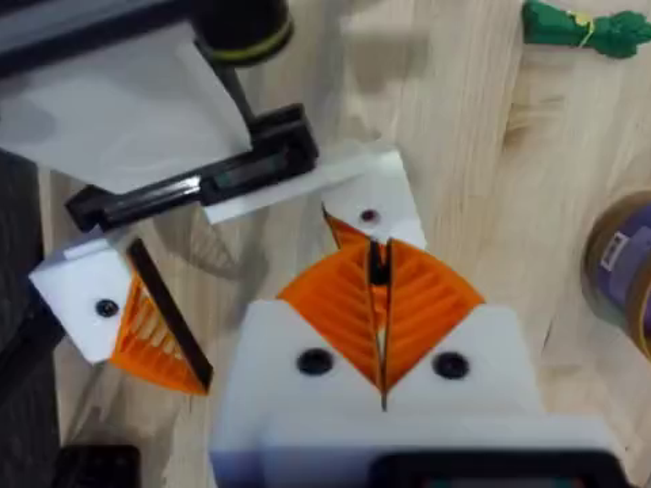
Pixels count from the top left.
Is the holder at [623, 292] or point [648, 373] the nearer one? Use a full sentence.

In the comparison between the holder at [623, 292] and point [648, 373], the closer to the camera is the holder at [623, 292].

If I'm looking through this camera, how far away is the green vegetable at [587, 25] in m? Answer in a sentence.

The distance between the camera and the green vegetable at [587, 25] comes out to 0.352 m.

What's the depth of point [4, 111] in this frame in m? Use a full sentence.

From the viewpoint of this photo, point [4, 111] is 0.121 m away.

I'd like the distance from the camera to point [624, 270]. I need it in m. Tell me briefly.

The distance between the lens and point [624, 270] is 0.374 m.

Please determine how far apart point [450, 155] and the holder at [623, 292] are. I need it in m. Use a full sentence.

The holder at [623, 292] lies at a distance from point [450, 155] of about 0.175 m.

